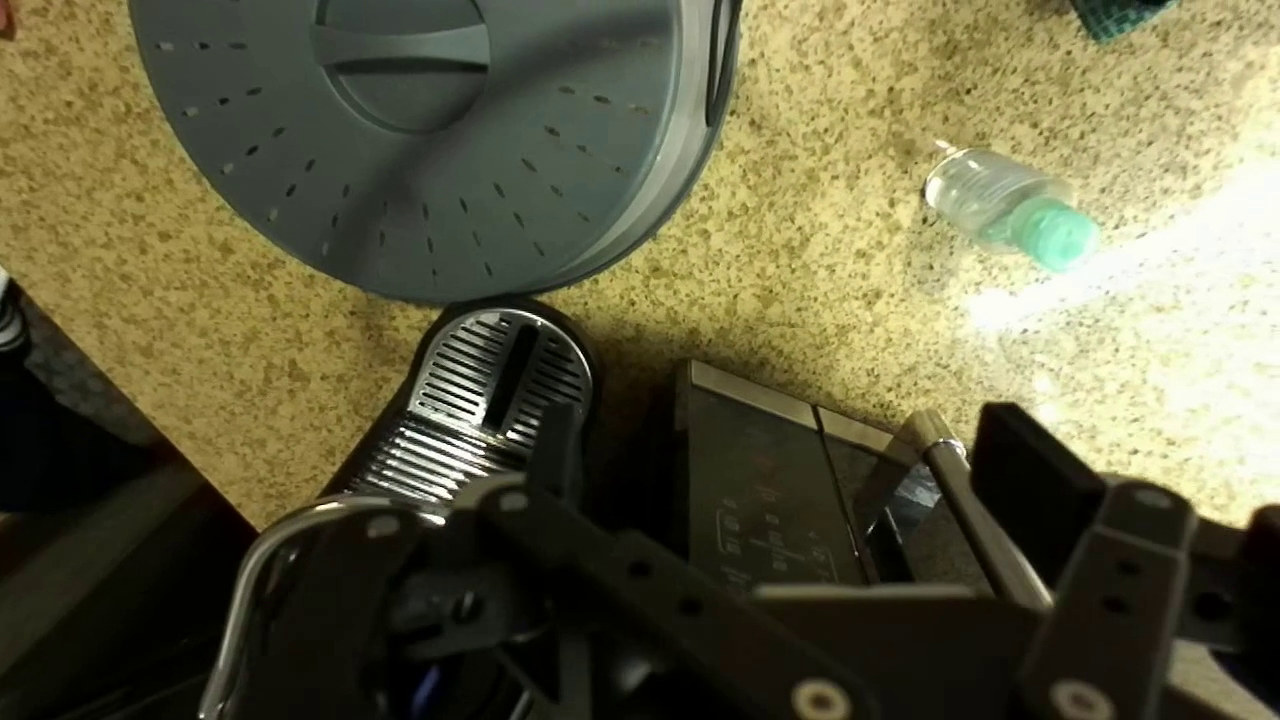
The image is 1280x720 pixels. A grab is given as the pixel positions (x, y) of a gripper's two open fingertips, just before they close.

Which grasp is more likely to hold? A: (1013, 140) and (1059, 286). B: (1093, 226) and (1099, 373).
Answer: A

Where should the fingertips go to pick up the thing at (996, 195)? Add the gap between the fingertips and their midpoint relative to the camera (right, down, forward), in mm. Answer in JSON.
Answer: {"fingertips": [[1024, 161], [1036, 271]], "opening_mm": 47, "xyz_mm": [154, -57, 293]}

